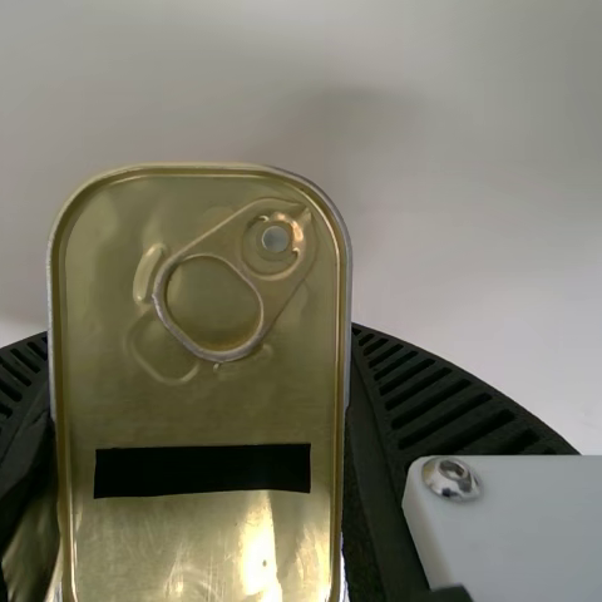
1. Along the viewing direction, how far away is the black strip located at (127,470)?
~9.1 centimetres
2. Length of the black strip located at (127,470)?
~4.0 centimetres
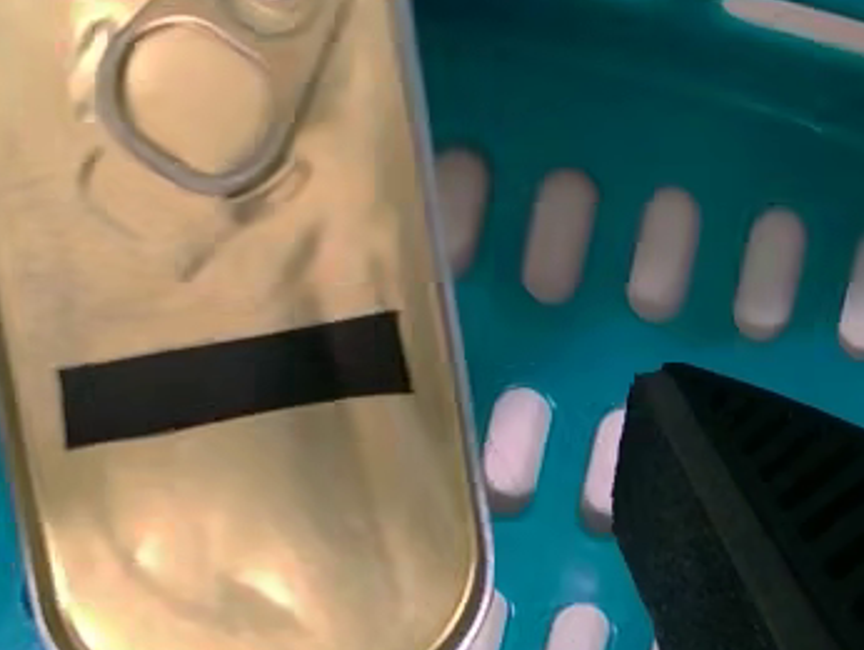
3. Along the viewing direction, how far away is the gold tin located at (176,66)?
~11.2 centimetres
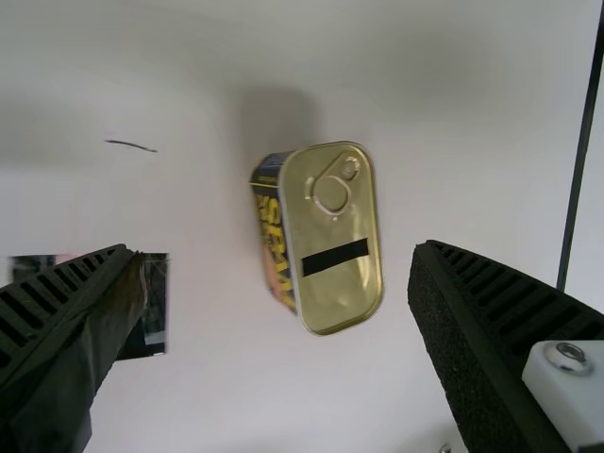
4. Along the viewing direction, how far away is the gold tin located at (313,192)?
~16.5 centimetres
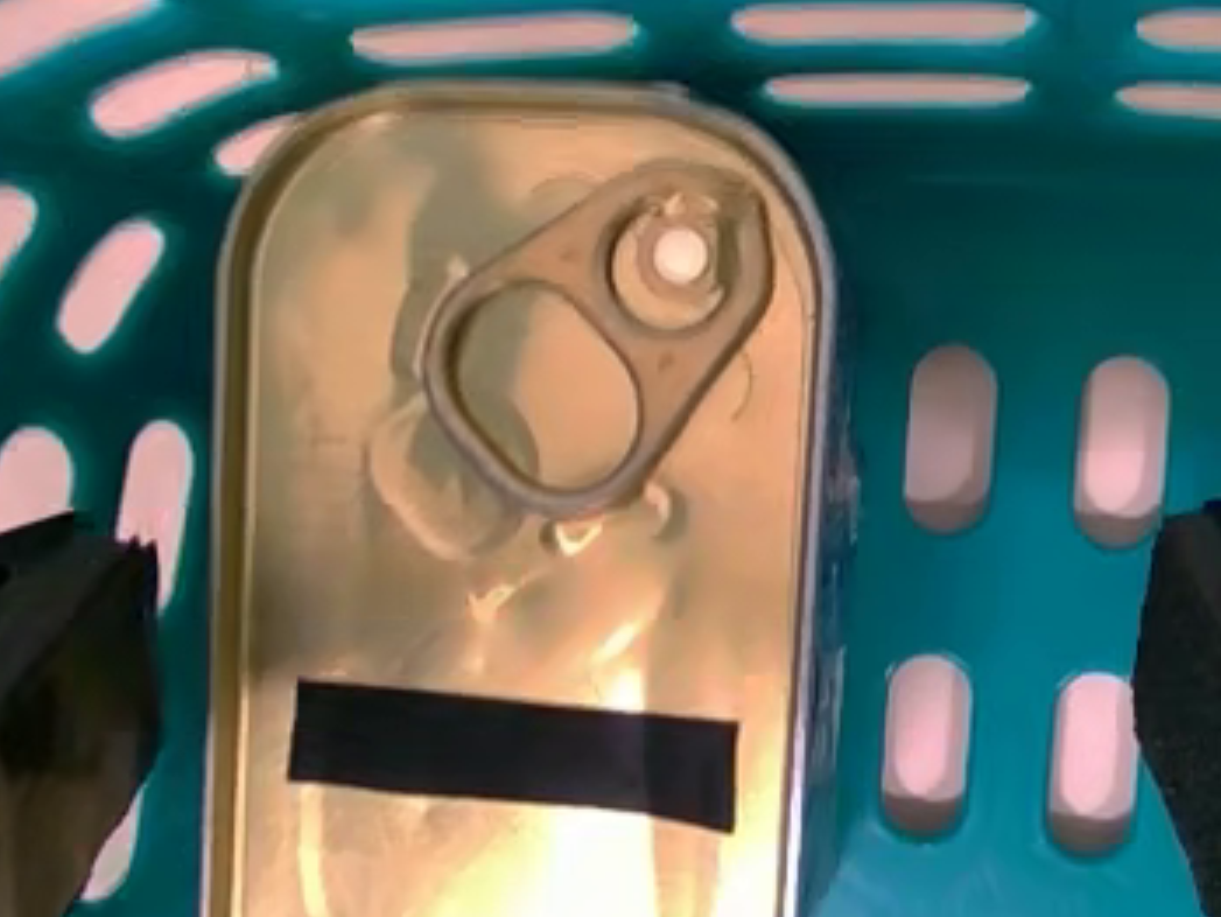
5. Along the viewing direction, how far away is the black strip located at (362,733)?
~12.6 centimetres
